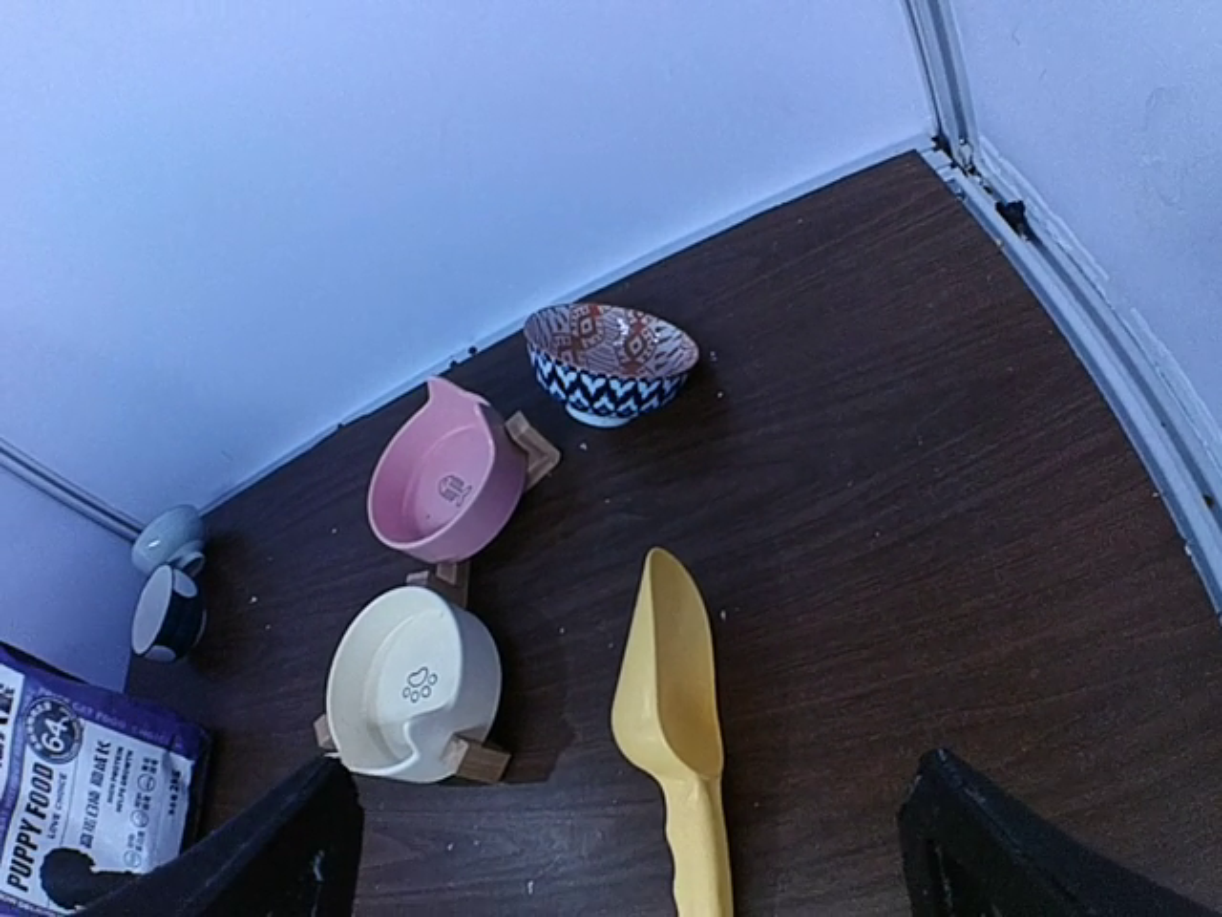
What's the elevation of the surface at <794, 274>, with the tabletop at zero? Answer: It's 0.0cm up.
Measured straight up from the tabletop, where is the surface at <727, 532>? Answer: It's 0.0cm up.
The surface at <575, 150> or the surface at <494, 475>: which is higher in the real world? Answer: The surface at <575, 150> is higher.
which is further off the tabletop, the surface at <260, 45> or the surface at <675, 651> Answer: The surface at <260, 45> is higher.
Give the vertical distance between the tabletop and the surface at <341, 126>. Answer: It's 24.1cm up.
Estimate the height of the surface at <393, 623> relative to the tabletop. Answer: Its height is 4.0cm.
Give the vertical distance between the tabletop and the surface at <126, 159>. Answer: It's 35.9cm up.
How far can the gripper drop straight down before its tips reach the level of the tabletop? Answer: The drop is 23.0cm.
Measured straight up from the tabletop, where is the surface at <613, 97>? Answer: It's 13.7cm up.
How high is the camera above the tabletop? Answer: The camera is at 32.5cm.
